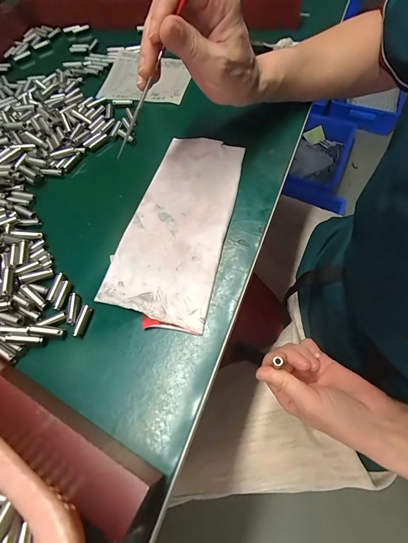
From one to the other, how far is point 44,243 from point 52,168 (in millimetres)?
91

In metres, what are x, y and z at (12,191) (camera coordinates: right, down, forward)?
(-0.189, -0.079, 0.284)

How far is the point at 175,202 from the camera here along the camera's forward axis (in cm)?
26.7

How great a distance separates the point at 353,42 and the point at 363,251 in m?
0.217

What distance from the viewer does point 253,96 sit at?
0.252 meters

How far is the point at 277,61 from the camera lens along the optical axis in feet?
0.845

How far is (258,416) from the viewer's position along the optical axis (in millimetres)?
374

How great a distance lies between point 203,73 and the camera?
0.706ft

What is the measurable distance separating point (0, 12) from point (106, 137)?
0.274 m

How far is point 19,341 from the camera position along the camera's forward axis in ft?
0.689

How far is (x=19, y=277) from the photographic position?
0.231 metres

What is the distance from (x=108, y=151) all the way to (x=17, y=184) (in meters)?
0.097

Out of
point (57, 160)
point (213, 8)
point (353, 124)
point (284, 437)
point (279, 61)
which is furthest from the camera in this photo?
point (353, 124)

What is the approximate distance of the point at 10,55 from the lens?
40.0 centimetres

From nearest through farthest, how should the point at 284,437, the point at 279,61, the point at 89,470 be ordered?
the point at 89,470 → the point at 279,61 → the point at 284,437

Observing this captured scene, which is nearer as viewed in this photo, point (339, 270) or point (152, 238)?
point (152, 238)

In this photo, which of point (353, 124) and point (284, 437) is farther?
point (353, 124)

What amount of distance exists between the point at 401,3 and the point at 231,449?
491 mm

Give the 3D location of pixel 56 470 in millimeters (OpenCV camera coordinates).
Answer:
(-76, 103, 149)

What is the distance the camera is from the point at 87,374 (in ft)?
0.694

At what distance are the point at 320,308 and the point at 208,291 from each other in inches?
6.88

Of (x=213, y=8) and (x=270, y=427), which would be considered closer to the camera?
(x=213, y=8)

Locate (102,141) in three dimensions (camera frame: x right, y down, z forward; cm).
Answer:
(-10.8, -13.9, 30.9)
